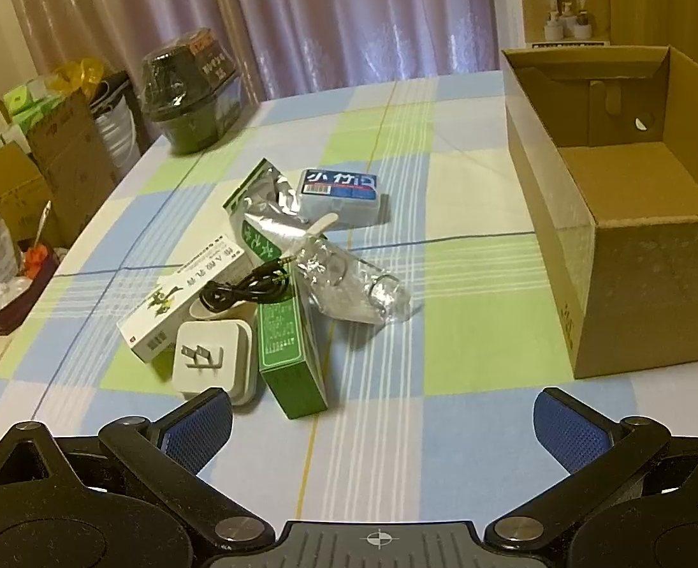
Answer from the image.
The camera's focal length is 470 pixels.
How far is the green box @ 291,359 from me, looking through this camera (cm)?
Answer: 29.4
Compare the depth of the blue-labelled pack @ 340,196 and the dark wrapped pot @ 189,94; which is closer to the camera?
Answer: blue-labelled pack
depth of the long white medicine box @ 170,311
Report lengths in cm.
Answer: 36.4
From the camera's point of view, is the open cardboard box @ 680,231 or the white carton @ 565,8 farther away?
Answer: white carton
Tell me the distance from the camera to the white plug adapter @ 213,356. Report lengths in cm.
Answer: 33.0
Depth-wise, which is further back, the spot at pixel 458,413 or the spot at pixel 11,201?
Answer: spot at pixel 11,201
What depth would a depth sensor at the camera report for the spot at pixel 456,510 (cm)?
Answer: 25.2
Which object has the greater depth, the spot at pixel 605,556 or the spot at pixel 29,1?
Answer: spot at pixel 29,1
